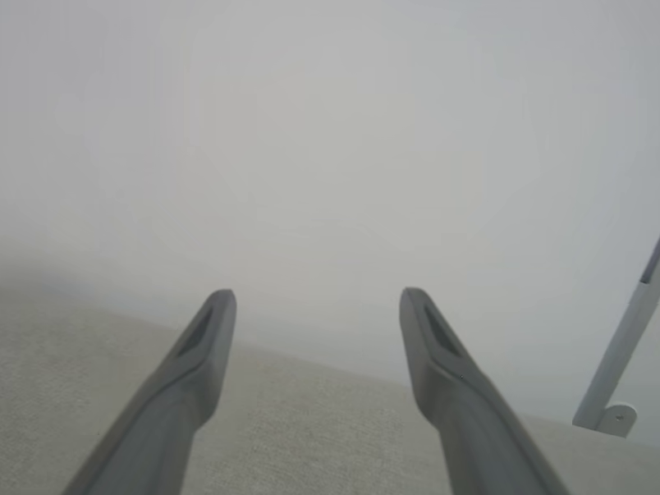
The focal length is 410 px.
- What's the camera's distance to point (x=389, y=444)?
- around 0.328 metres
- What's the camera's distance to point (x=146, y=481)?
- around 0.064 metres
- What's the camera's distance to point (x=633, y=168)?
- around 0.417 metres
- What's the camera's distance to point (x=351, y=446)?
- around 0.319 metres
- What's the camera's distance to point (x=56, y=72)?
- around 0.479 metres
